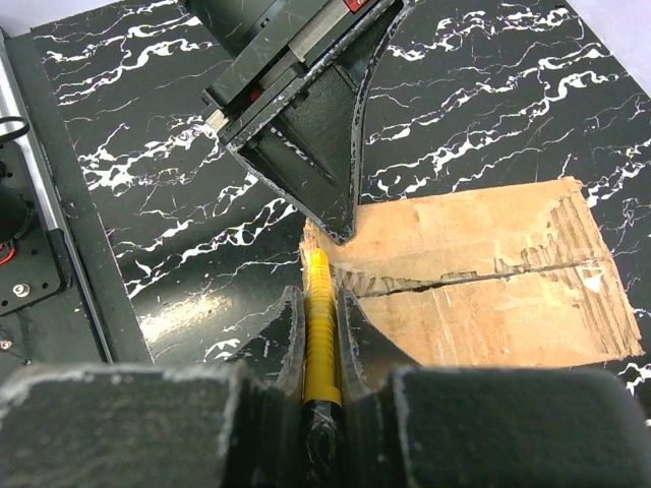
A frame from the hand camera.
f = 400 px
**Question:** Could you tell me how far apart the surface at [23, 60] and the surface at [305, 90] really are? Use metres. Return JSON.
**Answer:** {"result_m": 0.530}

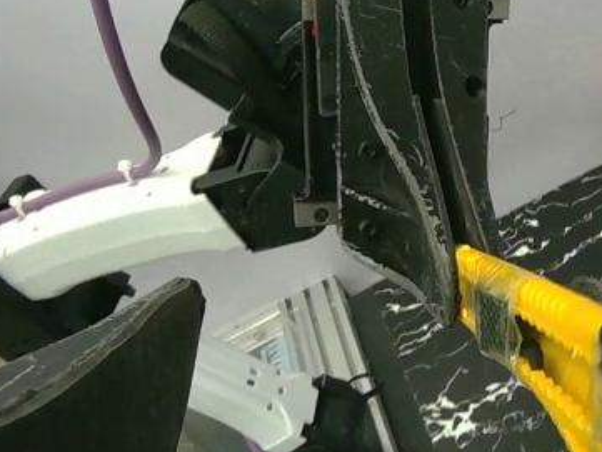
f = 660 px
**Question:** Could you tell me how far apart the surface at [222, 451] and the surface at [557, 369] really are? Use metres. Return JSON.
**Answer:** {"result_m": 0.746}

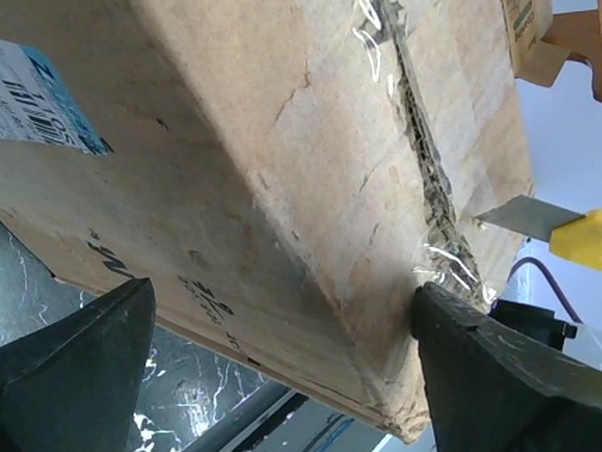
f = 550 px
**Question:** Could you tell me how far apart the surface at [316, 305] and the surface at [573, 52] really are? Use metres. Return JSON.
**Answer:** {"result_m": 0.561}

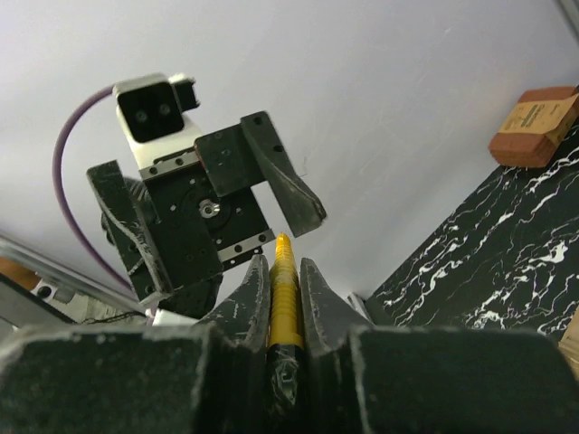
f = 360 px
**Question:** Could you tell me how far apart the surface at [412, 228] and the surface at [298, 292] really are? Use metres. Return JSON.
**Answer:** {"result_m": 0.744}

